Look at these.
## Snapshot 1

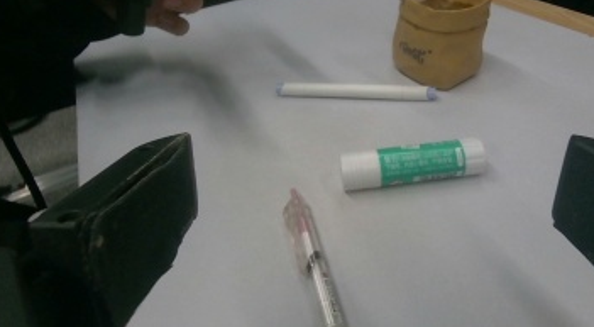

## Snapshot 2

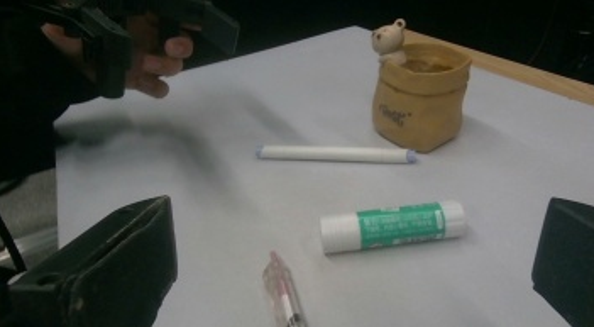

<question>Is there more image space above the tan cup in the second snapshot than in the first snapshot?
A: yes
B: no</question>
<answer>A</answer>
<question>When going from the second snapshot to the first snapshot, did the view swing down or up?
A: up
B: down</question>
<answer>B</answer>
